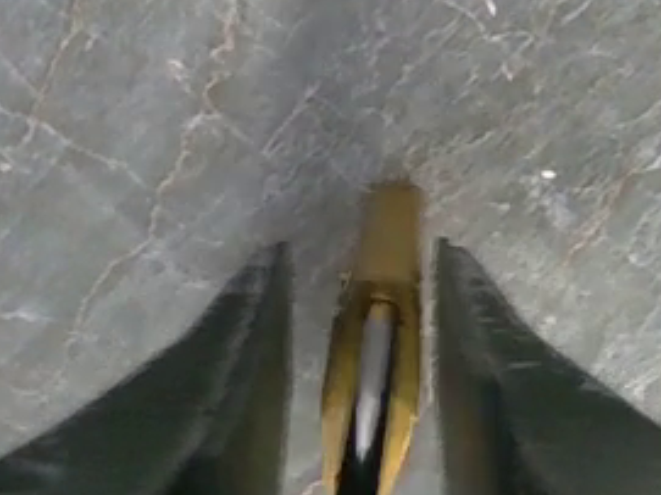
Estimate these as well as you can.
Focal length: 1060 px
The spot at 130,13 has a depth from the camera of 153 millimeters.
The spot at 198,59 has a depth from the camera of 156 millimeters.
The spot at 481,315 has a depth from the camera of 113 millimeters.
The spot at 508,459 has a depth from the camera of 79 millimeters.
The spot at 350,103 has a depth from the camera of 156 millimeters.
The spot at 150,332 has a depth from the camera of 178 millimeters.
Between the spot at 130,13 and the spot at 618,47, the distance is 71 millimeters.
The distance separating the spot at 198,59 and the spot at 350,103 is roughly 23 millimeters.
